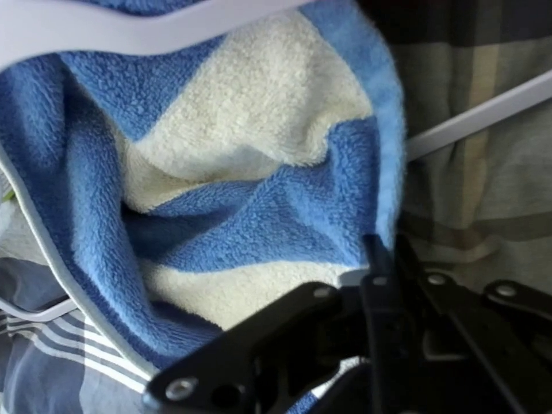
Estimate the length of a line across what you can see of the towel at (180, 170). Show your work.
Physical span ≈ 16.9 cm
Opposite edges: (37, 241), (393, 66)
Span in pixels = √((393 - 37)² + (241 - 66)²) = 397 px
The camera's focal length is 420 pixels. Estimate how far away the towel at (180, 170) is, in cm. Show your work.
Depth = focal length · physical span / span in pixels = 420 · 16.9 / 397 = 17.9 cm
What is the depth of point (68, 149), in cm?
18.7
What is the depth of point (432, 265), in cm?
16.7
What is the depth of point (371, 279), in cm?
12.8
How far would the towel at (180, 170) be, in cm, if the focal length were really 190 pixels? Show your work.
Depth = focal length · physical span / span in pixels = 190 · 16.9 / 397 = 8.1 cm
